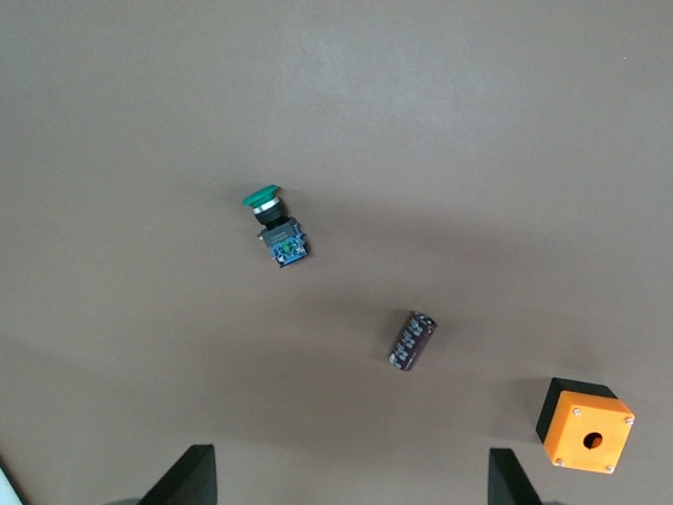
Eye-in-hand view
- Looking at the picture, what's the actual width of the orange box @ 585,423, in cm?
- 9.5 cm
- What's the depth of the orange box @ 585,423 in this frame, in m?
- 0.495 m
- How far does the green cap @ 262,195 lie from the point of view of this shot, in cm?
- 45.8 cm
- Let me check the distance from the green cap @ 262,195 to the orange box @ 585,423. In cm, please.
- 41.2 cm
